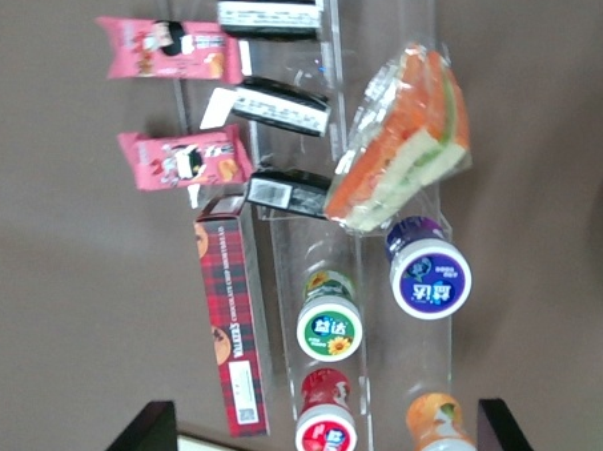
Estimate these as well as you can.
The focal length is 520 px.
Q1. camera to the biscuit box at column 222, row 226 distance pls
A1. 45.8 cm

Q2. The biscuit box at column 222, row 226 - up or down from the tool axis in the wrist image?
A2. Up

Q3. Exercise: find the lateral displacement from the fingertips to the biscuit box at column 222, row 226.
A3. 11.8 cm to the left

